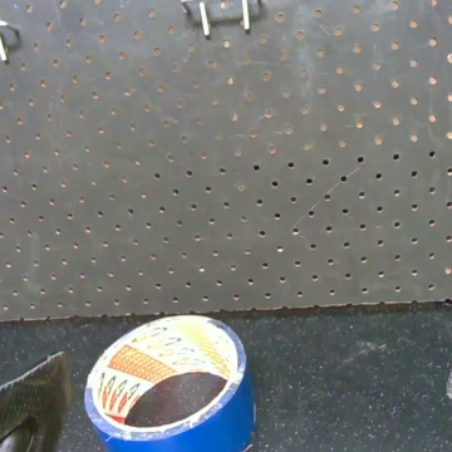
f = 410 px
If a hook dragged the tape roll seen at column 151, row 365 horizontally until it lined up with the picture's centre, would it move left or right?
right

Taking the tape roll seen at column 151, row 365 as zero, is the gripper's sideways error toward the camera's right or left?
right

